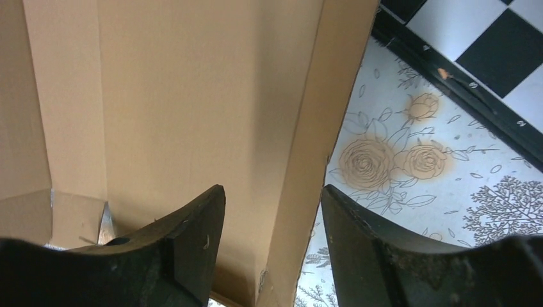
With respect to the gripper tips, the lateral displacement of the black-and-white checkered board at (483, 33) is twelve centimetres right.
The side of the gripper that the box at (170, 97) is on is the left.
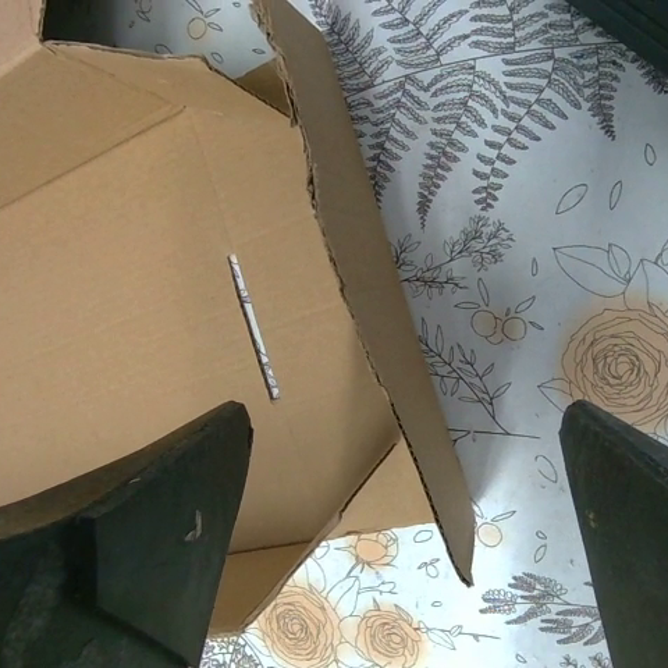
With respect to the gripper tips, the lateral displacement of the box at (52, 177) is fifteen centimetres left.
